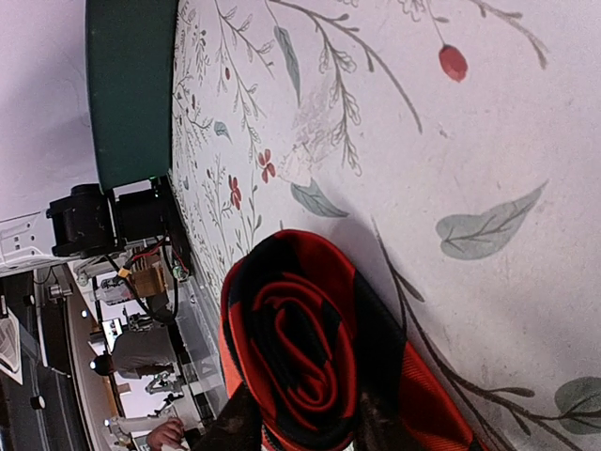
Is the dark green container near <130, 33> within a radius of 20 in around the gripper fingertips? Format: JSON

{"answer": true}

